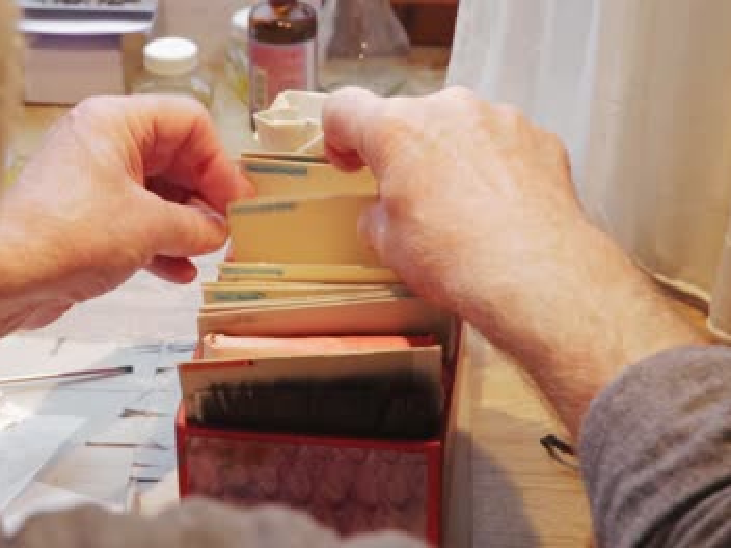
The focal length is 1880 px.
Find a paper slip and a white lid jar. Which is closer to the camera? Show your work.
Paper slip: pixel (304, 370), depth ~ 77.4 cm
White lid jar: pixel (173, 71), depth ~ 116.5 cm
Comparison: 77.4 < 116.5
Answer: paper slip
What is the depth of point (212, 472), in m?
0.807
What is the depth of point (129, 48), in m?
1.234
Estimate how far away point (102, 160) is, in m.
0.884
